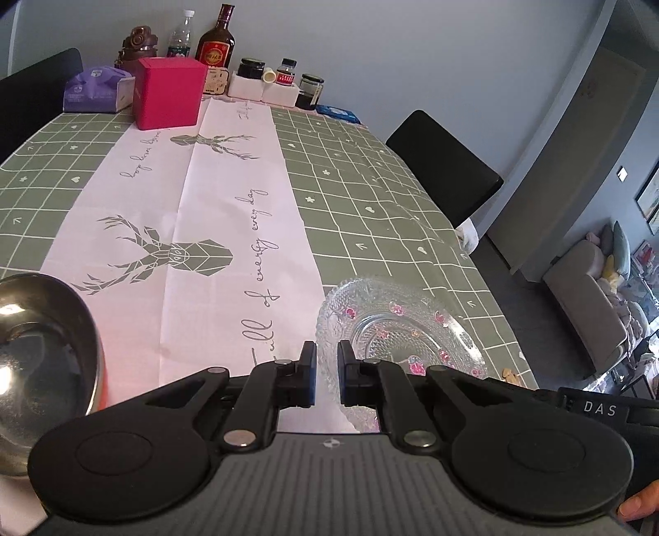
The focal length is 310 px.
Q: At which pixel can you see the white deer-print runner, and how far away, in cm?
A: (185, 231), 29.9 cm
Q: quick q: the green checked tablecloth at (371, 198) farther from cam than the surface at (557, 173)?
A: No.
